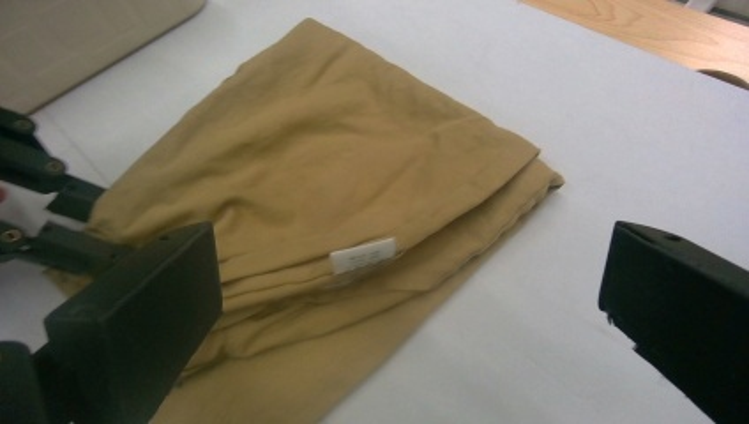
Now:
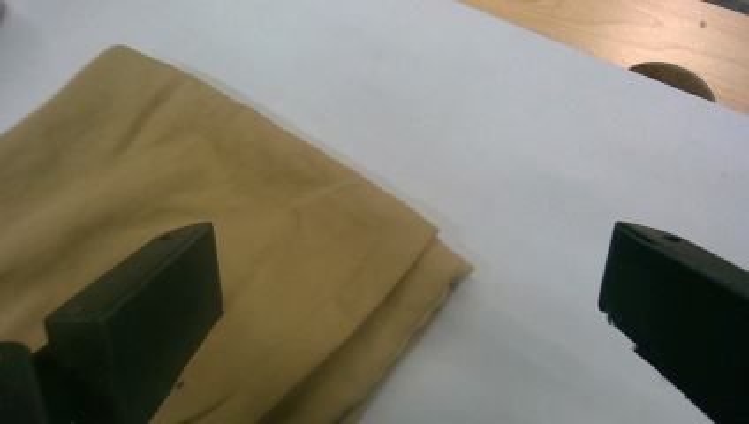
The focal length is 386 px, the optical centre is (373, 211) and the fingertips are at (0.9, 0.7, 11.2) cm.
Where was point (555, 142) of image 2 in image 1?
[626, 111]
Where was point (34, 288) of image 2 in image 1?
[259, 159]
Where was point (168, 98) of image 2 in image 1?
[343, 54]
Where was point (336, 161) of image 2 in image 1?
[463, 105]
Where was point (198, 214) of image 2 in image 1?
[360, 133]
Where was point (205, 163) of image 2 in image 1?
[367, 99]
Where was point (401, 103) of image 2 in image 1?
[506, 77]
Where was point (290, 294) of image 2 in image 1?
[431, 182]
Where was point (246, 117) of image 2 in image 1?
[397, 72]
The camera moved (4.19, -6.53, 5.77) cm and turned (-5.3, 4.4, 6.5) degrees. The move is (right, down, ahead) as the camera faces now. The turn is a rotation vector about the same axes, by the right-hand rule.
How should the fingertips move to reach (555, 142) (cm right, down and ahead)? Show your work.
In image 1: (626, 111)
Lens distortion: small
With the camera's turn undone = (626, 111) rotated by (5.3, -4.4, -6.5) degrees = (578, 51)
Shift in y = 51 − 142 = -91 px
Pixels from centre = 51 − 211 = -160 px
Depth = (focal length × move down − pixels from centre × move ahead) ÷ shift = (386 × (-6.53) − (-160) × 5.77) ÷ (-91) = (-2520.58 − (-923.2)) ÷ (-91) = -1597.38 ÷ (-91) = 17.6 cm
Right of the camera = (x − centre x) × depth ÷ focal length = (555 − 373) × 17.6 ÷ 386 = 8.3 cm
Down from the camera = (y − centre y) × depth ÷ focal length = (142 − 211) × 17.6 ÷ 386 = -3.1 cm
From the fingertips = (right, down, depth) − fingertips = (8.3, -3.1, 17.6) − (0.9, 0.7, 11.2) = (7.4, -3.8, 6.4) cm
If I closed now, would that point be between the fingertips? no
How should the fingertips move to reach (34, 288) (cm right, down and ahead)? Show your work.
In image 1: (259, 159)
Lens distortion: small
With the camera's turn undone = (259, 159) rotated by (5.3, -4.4, -6.5) degrees = (216, 136)
Shift in x = 216 − 34 = 182 px
Pixels from centre = 216 − 373 = -157 px
Depth = (focal length × move right − pixels from centre × move ahead) ÷ shift = (386 × 4.19 − (-157) × 5.77) ÷ 182 = (1617.34 − (-905.89)) ÷ 182 = 2523.23 ÷ 182 = 13.9 cm
Right of the camera ≈ -12.4 cm
Down from the camera ≈ 2.8 cm
From the fingertips = (right, down, depth) − fingertips = (-12.4, 2.8, 13.9) − (0.9, 0.7, 11.2) = (-13.3, 2.1, 2.7) cm
If I closed now, would that point be between the fingertips? no
